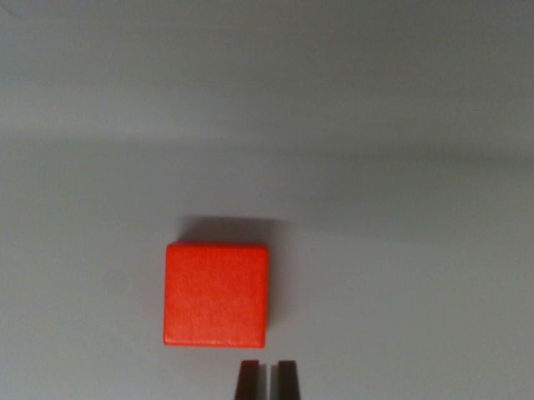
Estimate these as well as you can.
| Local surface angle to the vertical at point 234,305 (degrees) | 86 |
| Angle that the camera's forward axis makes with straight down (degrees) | 2 |
